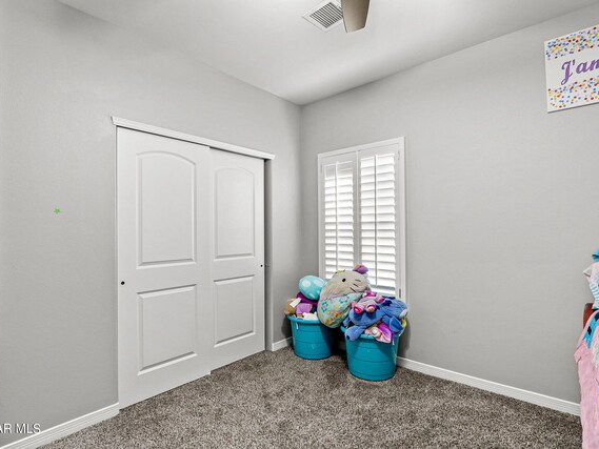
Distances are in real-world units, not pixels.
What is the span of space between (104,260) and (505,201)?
2.89 m

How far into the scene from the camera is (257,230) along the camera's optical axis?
351 centimetres

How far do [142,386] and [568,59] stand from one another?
3743 mm

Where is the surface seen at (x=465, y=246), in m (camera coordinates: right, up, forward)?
(1.33, -0.18, 2.72)

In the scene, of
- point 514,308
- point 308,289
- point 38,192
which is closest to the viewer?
point 38,192

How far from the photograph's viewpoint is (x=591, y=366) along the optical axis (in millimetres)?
1500

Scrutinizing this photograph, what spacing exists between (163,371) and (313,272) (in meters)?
1.74

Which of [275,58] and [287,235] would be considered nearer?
[275,58]

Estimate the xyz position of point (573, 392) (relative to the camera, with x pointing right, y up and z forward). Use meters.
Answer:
(1.81, -1.11, 2.23)

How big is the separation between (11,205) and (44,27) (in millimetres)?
1107

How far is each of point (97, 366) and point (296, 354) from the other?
5.73 feet

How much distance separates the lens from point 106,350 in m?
2.34

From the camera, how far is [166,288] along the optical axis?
8.88ft

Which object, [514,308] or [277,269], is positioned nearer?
[514,308]

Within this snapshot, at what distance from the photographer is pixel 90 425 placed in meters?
2.23

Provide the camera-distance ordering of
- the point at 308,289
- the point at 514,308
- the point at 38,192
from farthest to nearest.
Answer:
the point at 308,289 > the point at 514,308 > the point at 38,192

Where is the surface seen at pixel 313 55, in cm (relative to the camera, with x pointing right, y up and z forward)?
(11, 139, 279)

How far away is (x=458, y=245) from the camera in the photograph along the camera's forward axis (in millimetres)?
2753

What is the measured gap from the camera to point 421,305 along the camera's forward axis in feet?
9.70

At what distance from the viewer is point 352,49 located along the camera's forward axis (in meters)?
2.71

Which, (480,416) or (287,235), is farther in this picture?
(287,235)

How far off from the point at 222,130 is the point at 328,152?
3.69ft

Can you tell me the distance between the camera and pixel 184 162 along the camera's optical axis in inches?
112
